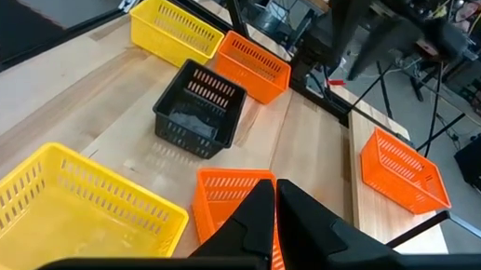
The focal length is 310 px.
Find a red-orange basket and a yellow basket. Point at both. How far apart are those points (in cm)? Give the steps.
Red-orange basket: pixel (223, 184), depth ≈ 39.4 cm
Yellow basket: pixel (164, 20), depth ≈ 59.9 cm
Difference in the image plane ≈ 32.9 cm
Depth difference = 59.9 − 39.4 = 20.5 cm
Distance = √(difference in the image plane² + depth difference²) = √(32.9² + 20.5²) = 38.8 cm
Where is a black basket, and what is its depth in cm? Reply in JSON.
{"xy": [196, 109], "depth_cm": 50.5}
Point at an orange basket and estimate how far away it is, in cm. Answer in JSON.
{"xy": [265, 85], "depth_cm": 58.1}
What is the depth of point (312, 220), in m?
0.074
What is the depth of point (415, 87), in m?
4.235
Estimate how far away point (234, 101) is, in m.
0.523
